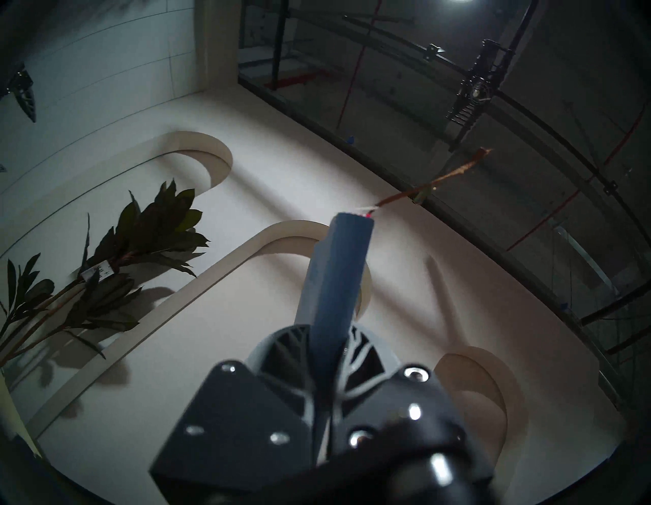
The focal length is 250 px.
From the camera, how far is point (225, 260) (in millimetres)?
1398

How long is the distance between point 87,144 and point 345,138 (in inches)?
91.46

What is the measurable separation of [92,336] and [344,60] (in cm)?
275.7

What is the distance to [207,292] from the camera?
142.7 centimetres

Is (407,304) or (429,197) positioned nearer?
(407,304)

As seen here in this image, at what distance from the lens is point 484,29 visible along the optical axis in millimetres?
1195

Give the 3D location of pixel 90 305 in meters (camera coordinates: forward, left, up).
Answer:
(0.894, 0.985, -0.227)

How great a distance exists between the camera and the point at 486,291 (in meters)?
1.698

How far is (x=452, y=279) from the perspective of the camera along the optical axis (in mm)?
1679

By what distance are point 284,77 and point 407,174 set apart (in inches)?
64.81

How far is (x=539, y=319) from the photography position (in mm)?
1683

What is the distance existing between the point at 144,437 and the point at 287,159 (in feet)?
6.555

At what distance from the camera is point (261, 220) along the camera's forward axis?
1.571 m

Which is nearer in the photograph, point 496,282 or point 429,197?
point 496,282

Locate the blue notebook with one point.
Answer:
(334, 278)

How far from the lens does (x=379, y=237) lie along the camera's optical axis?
1.742m

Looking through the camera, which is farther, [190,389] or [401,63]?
[401,63]

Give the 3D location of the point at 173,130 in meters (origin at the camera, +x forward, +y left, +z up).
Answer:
(1.876, 1.226, 1.001)
